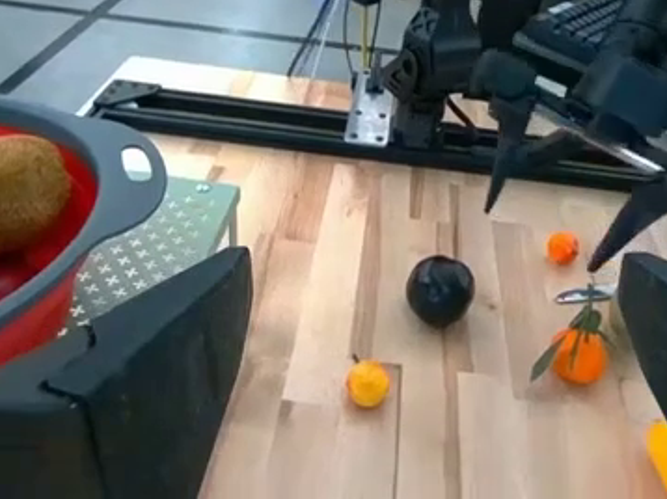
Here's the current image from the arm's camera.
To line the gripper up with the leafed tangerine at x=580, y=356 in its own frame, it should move 14.3 cm right and 24.4 cm down.
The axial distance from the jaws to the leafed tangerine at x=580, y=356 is 29.8 cm.
